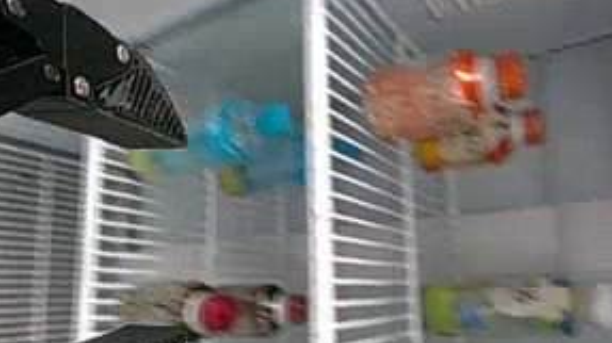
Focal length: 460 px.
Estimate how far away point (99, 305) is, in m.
0.51
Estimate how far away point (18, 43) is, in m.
0.11
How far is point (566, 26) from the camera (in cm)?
52.3
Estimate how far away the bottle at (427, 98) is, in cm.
36.7
